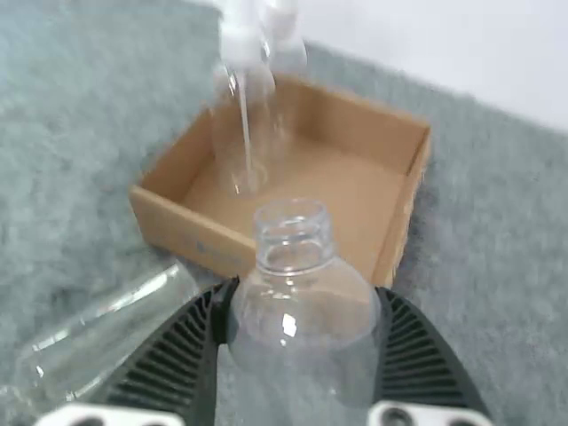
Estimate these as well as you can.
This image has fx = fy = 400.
1. Find a bottle. Give the pixel, then the depth in metres.
<297, 303>, 0.107m
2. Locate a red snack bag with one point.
Not found.
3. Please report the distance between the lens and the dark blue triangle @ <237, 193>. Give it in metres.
Not found.
